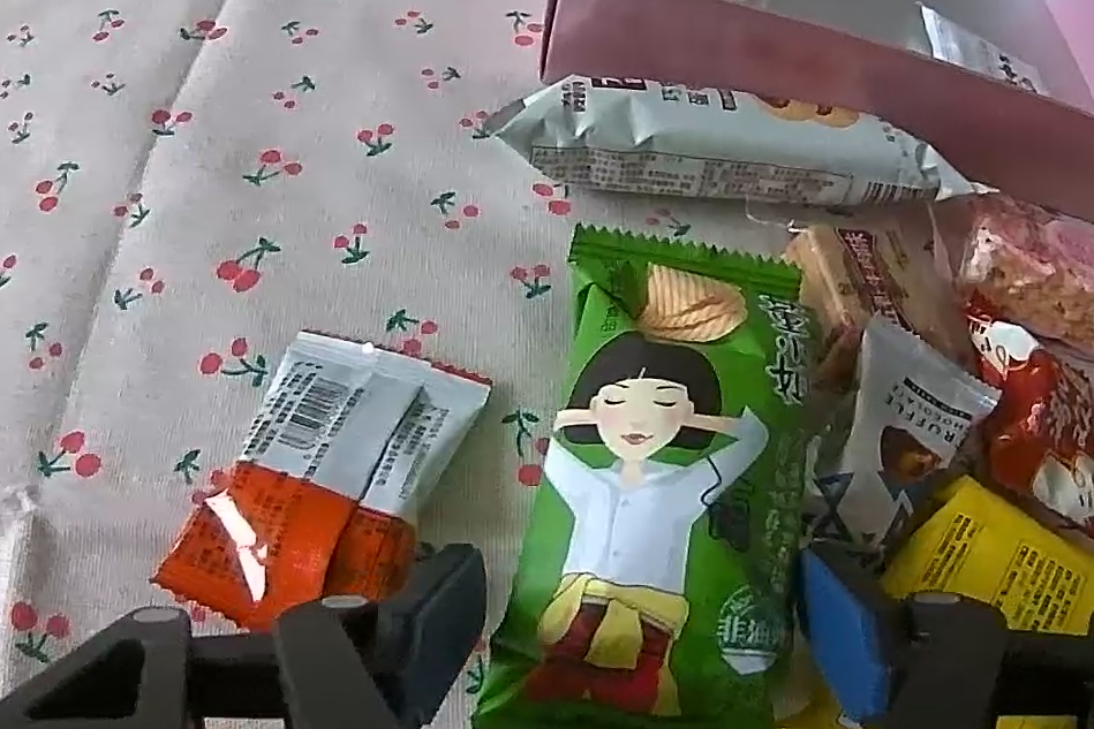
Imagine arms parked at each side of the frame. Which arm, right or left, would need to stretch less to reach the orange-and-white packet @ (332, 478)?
left

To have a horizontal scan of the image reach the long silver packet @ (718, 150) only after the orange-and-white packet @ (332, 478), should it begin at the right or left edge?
left

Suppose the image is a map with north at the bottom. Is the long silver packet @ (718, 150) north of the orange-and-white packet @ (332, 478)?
no

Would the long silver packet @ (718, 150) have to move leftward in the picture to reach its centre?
yes

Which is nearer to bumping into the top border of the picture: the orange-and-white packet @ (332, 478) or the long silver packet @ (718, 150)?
the long silver packet

